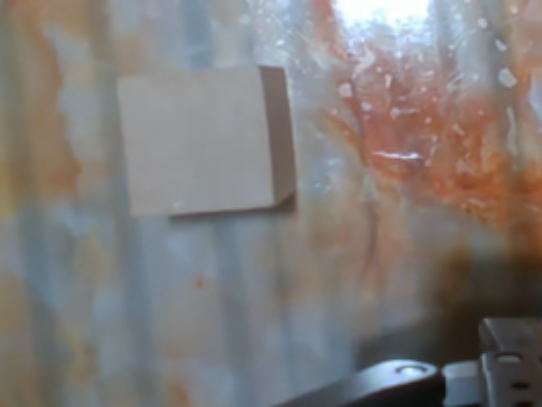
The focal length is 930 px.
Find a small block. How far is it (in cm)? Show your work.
Location: (204, 142)
Endpoints: (202, 70), (213, 212)
Apparent span = √((213 − 202)² + (212 − 70)²) = 142 px
True span ≈ 5.6 cm
Distance from the camera = focal length × true span ÷ apparent span = 930 × 5.6 ÷ 142 = 36.7 cm
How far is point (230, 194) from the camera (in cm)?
37.0
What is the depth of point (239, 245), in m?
0.43
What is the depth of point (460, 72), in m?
0.42
